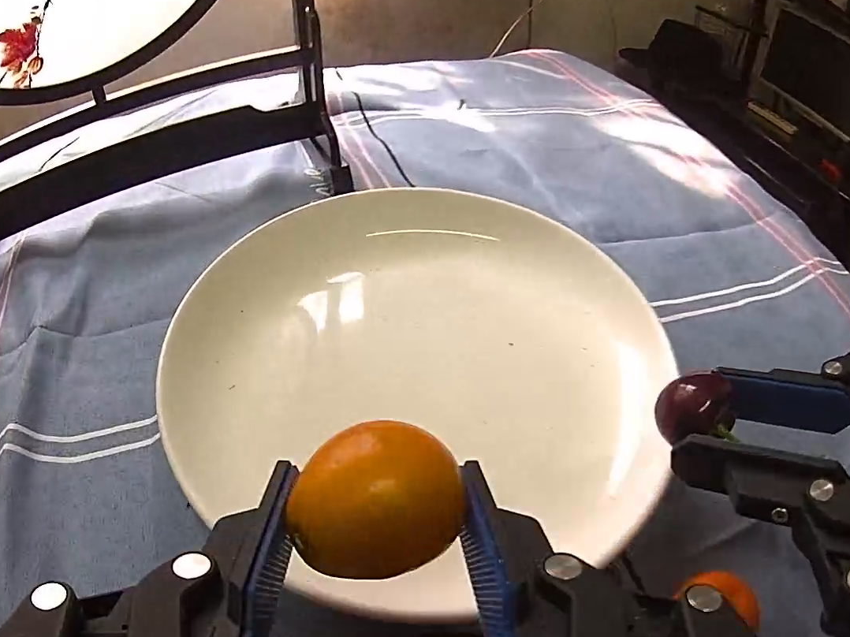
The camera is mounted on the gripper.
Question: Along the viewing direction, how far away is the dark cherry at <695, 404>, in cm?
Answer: It's roughly 11.7 cm from the lens.

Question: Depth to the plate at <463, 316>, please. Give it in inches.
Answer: 10.6 in, roughly.

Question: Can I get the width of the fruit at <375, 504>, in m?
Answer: The fruit at <375, 504>: about 0.038 m.

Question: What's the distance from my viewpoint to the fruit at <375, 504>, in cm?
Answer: 9.4 cm from the camera.

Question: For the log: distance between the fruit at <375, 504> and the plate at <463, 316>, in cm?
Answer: The distance is about 18.9 cm.

